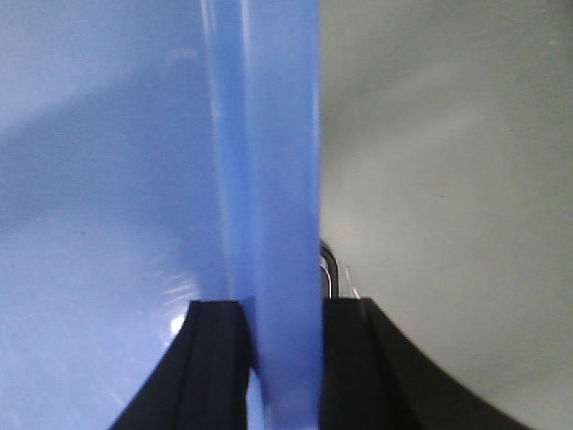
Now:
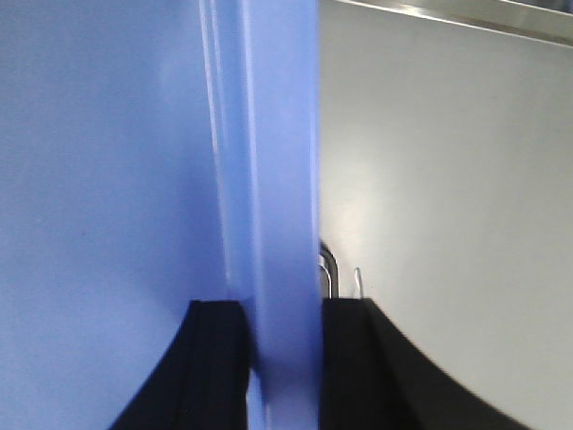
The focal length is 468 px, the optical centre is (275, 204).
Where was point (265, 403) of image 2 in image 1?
[265, 405]
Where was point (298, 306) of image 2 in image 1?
[298, 304]
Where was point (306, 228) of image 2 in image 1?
[306, 225]
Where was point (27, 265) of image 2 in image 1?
[24, 263]
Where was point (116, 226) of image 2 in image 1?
[113, 224]
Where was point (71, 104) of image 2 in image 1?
[68, 101]
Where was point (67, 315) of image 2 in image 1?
[64, 314]
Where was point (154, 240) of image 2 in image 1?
[152, 238]
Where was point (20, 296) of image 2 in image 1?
[16, 295]
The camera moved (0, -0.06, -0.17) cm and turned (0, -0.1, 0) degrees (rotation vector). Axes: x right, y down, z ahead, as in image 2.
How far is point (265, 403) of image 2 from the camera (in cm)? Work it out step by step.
In image 1: (265, 405)
Lens distortion: small
Without the rotation = (265, 405) rotated by (0, 0.1, 0) degrees = (266, 405)
Shift in y = 405 − 403 = 2 px, too small to triangulate
Depth by eye ≈ 10.3 cm
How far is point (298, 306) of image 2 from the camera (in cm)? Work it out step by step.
In image 1: (298, 304)
Lens distortion: small
Without the rotation = (298, 304) rotated by (0, 0.1, 0) degrees = (299, 304)
Shift in y = 304 − 306 = -2 px, too small to triangulate
Depth by eye ≈ 9.9 cm
